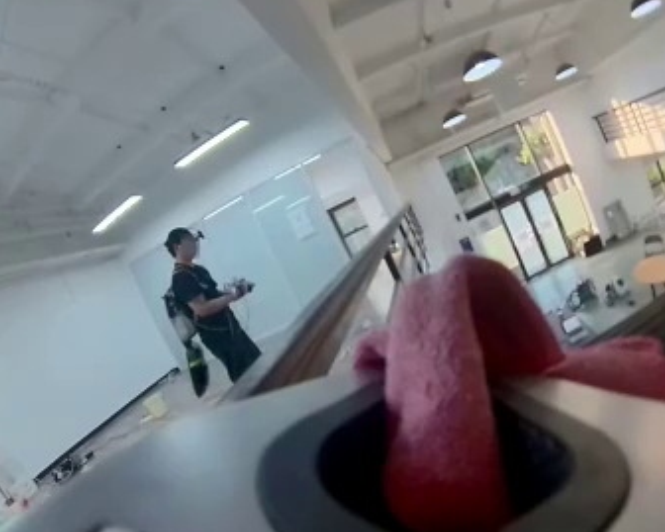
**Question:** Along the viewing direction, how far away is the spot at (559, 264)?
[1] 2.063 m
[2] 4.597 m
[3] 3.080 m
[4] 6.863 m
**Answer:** [4]

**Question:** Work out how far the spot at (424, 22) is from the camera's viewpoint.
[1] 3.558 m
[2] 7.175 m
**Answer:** [1]

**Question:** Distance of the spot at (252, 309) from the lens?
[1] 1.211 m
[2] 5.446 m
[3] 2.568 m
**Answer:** [2]

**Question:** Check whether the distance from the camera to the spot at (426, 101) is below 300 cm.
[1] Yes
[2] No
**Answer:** [2]

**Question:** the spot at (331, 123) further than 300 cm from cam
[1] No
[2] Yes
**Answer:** [2]

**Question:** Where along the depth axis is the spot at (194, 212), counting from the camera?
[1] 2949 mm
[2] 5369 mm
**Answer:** [2]

